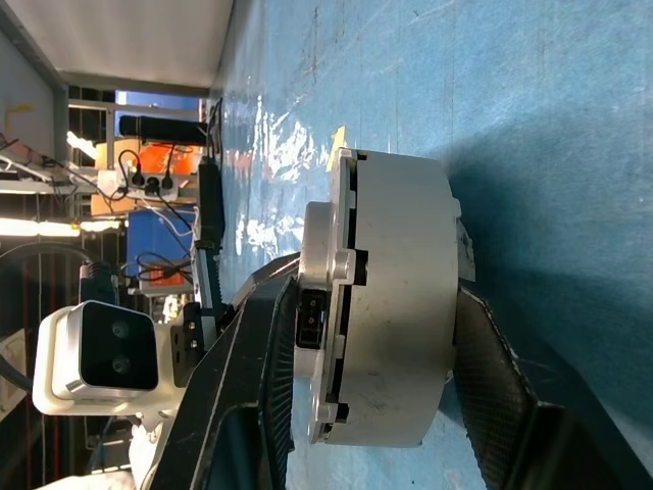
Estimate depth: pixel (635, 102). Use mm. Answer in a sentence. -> Seen from the camera, pixel (635, 102) lies at a depth of 82 mm.
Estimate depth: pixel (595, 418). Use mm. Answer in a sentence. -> Seen from the camera, pixel (595, 418) lies at a depth of 60 mm.
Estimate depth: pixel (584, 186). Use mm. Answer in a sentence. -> Seen from the camera, pixel (584, 186) lies at a depth of 92 mm.
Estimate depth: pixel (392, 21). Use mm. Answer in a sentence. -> Seen from the camera, pixel (392, 21) lies at a depth of 179 mm.
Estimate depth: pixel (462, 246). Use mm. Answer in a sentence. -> Seen from the camera, pixel (462, 246) lies at a depth of 109 mm.
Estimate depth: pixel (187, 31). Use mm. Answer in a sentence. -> Seen from the camera, pixel (187, 31) lies at a depth of 841 mm.
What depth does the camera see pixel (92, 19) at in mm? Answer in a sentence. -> From the viewpoint of this photo, pixel (92, 19) is 815 mm away.
